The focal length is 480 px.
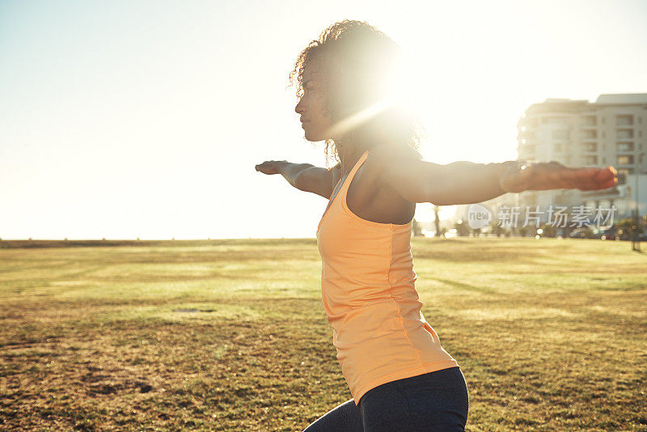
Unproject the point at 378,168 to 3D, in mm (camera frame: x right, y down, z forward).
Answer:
(187, -162, 1637)

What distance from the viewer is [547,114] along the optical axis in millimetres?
79250

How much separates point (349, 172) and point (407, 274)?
441mm

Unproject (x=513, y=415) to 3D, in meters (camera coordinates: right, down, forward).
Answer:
(1.87, 1.96, 4.70)

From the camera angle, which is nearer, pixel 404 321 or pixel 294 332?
pixel 404 321

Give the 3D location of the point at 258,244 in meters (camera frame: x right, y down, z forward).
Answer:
(-7.09, 3.13, 52.06)

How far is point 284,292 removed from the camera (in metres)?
14.8

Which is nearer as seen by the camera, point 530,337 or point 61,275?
point 530,337

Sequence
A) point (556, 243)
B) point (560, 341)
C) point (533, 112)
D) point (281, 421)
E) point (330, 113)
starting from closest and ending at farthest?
point (330, 113) < point (281, 421) < point (560, 341) < point (556, 243) < point (533, 112)

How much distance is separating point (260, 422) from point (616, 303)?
35.0 feet

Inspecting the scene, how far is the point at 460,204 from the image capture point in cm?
140

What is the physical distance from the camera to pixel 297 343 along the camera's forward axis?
7645 mm

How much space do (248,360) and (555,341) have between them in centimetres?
495

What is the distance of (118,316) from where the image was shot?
10227 mm

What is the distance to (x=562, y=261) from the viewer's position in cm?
2822

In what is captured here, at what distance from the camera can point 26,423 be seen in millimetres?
4531

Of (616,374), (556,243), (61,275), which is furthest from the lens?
(556,243)

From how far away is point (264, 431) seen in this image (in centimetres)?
436

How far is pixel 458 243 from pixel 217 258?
73.5 feet

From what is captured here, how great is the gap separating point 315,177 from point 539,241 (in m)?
46.6

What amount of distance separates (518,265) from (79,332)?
23.3 metres

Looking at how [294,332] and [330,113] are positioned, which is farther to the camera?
[294,332]

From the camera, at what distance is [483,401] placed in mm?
5086
